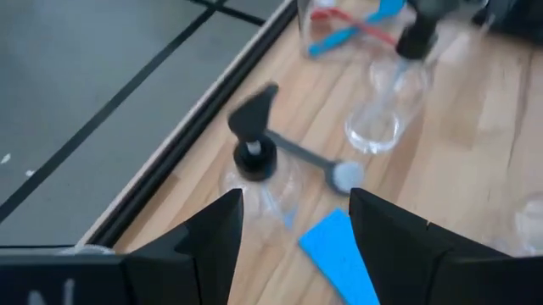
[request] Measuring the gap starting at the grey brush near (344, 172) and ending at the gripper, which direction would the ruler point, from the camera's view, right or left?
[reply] left
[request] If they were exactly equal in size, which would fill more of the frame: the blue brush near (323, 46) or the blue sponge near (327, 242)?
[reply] the blue sponge
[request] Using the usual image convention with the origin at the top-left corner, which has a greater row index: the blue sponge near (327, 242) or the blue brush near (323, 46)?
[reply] the blue sponge
